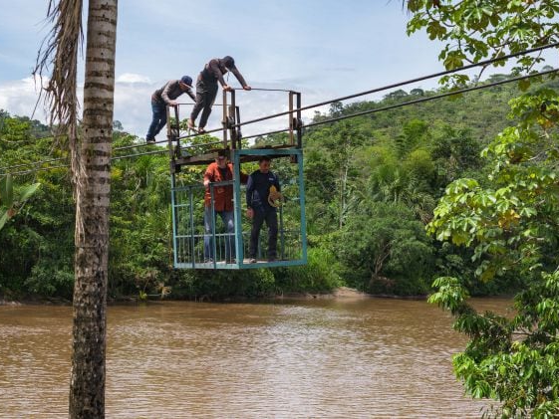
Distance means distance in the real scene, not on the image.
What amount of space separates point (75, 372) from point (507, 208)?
3973 mm

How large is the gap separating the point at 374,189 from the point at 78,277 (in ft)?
104

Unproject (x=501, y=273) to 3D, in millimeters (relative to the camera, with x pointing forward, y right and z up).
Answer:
(8475, 2271, -652)

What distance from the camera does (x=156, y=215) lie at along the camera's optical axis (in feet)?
103

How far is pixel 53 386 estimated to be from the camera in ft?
53.2

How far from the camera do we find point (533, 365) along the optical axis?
7701 mm

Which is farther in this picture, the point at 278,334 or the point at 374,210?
the point at 374,210

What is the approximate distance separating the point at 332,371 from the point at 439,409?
3907mm

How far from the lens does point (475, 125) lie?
57832mm

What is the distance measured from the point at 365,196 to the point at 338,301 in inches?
249

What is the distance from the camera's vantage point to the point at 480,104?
63288 millimetres

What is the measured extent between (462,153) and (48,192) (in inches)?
774

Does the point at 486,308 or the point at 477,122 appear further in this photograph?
the point at 477,122

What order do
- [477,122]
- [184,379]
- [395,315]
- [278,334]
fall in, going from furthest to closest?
[477,122] > [395,315] > [278,334] > [184,379]

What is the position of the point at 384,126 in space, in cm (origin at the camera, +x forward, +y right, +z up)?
(5969, 752, 595)

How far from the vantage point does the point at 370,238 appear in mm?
34284

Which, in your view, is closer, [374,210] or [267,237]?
[267,237]

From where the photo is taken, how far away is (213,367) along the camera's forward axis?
60.4ft

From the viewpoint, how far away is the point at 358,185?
39816 mm

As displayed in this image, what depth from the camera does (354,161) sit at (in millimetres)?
40535

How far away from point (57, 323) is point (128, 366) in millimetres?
6933

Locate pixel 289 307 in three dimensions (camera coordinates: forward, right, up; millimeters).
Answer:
(30857, 370, -3627)

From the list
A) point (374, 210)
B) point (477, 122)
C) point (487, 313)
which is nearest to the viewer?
point (487, 313)
